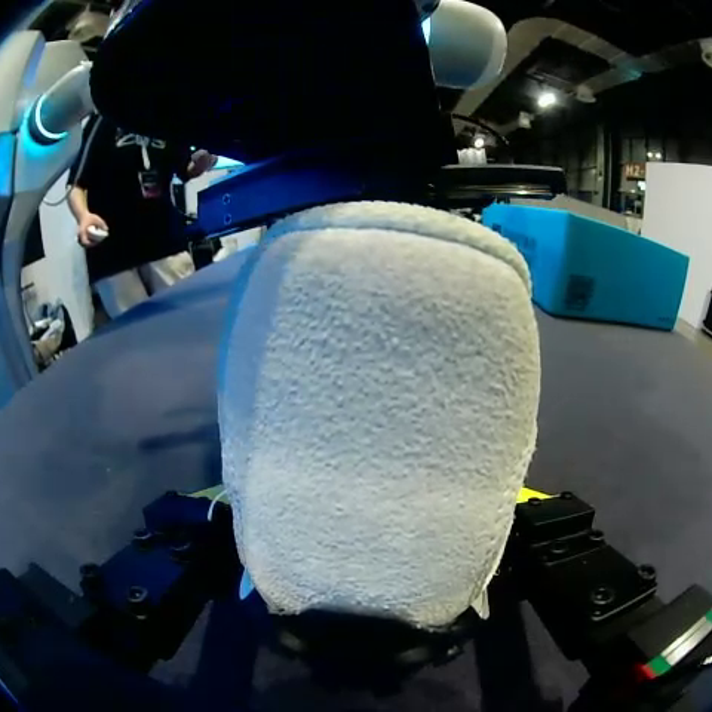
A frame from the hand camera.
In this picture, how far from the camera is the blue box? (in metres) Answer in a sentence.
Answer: Judging by eye, the blue box is 0.327 m from the camera.
